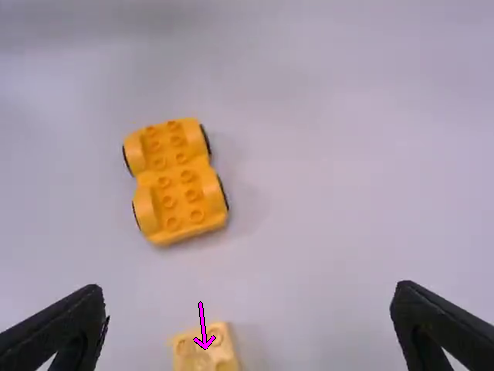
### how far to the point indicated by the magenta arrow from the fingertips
Estimated at 84 mm.

